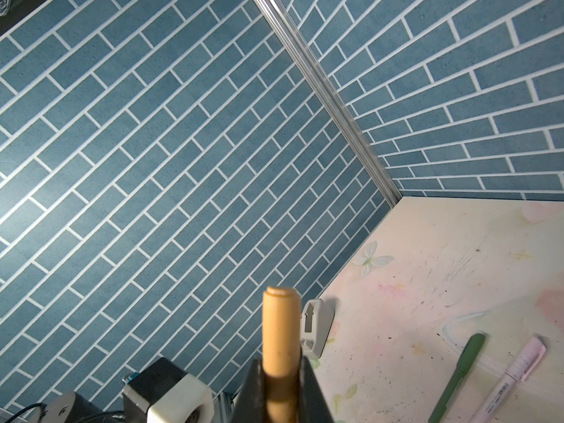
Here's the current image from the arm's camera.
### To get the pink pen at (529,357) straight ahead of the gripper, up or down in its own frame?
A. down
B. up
A.

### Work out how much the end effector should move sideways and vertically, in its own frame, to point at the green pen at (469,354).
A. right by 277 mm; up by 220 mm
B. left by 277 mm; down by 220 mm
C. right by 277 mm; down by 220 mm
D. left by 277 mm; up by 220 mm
C.

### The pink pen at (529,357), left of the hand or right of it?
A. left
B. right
B.

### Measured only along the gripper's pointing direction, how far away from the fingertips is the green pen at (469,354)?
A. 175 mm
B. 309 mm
A.

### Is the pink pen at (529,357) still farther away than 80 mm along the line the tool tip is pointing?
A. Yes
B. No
A.

